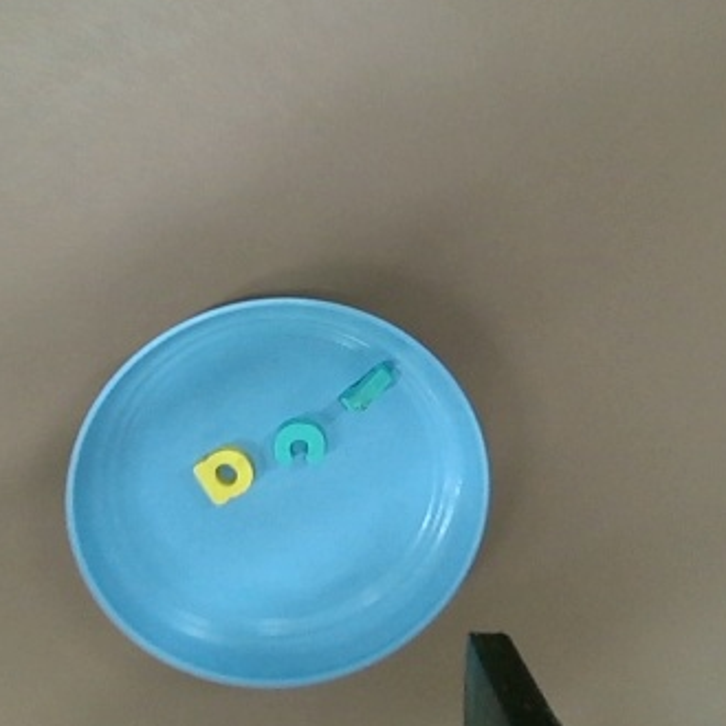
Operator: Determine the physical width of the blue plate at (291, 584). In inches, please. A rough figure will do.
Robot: 8
